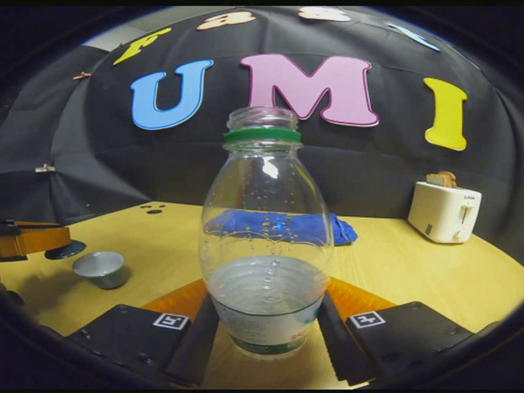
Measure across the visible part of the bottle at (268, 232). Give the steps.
Physical span ≈ 6.1 cm
Edges: (200, 226), (332, 238)
Apparent span = sqrt((332 - 200)^2 + (238 - 226)^2) = 133 px
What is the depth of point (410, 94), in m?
0.39
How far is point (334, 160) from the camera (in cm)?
50.8
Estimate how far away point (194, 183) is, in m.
0.61
